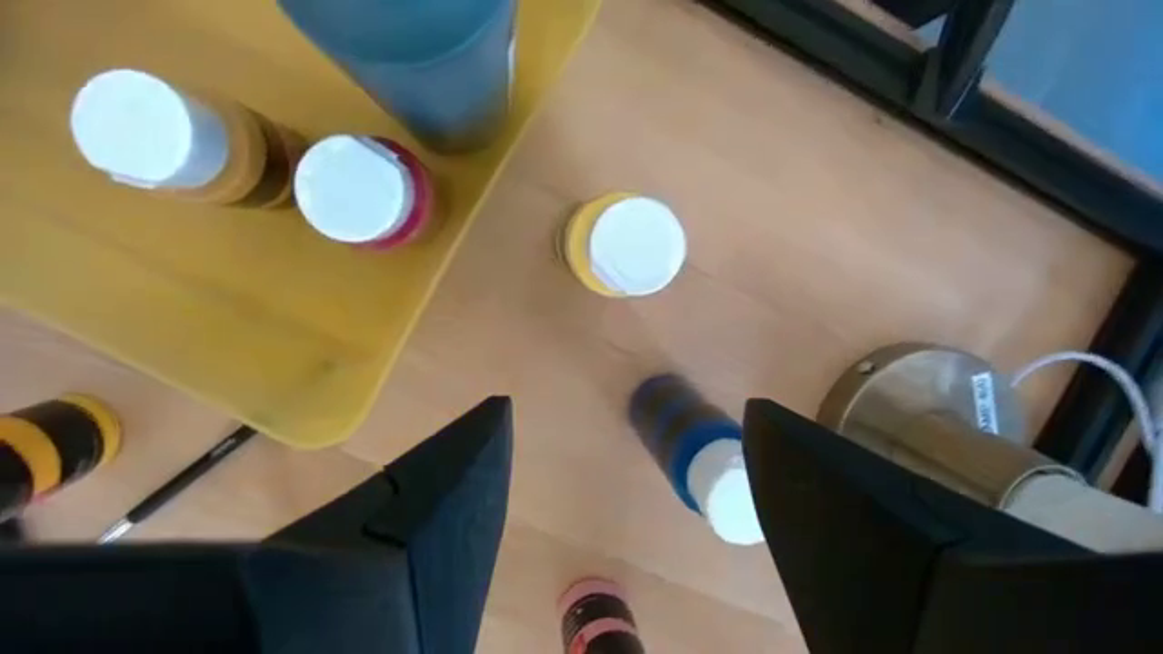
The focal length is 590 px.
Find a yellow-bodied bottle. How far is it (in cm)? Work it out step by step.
Pixel: (622, 246)
Opposite edges: (622, 193), (622, 297)
Size in the image = 297 - 193 = 104 px
True size ≈ 2.8 cm
Distance from the camera = focal length * true size / size in the image = 590 * 2.8 / 104 = 15.9 cm
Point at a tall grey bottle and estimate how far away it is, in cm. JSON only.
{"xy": [422, 64], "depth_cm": 11.6}
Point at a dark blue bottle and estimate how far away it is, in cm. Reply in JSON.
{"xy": [700, 465], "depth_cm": 19.1}
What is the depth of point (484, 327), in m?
0.259
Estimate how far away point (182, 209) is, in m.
0.238
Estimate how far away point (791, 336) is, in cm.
27.5
